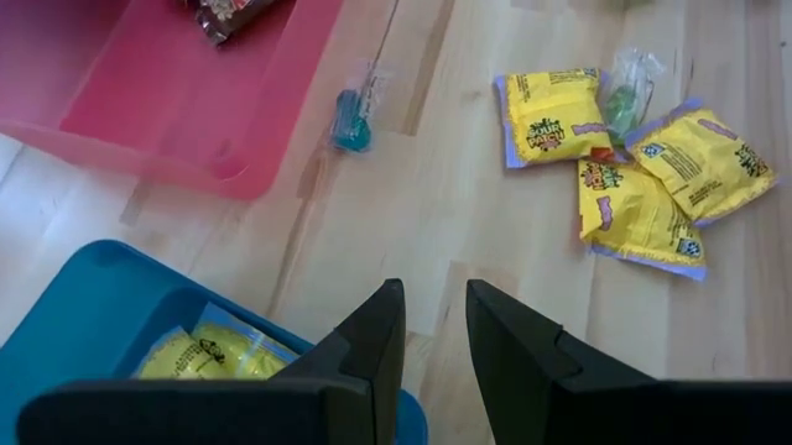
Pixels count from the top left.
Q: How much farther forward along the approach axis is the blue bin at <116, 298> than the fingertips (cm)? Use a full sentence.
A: Projected onto the approach axis, the distance from the fingertips to the blue bin at <116, 298> comes to 9.0 cm.
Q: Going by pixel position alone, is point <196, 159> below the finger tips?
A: No.
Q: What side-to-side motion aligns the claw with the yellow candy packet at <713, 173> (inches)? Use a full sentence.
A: For the fingers to line up with the yellow candy packet at <713, 173>, the hand should shift 7.2 in right.
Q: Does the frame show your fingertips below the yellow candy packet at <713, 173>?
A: Yes.
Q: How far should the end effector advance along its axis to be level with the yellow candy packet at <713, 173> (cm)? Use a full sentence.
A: Projected onto the approach axis, the distance from the fingertips to the yellow candy packet at <713, 173> comes to 14.7 cm.
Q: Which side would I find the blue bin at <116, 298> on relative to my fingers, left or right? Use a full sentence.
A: Aligning the TCP with the blue bin at <116, 298> requires a shift to the left.
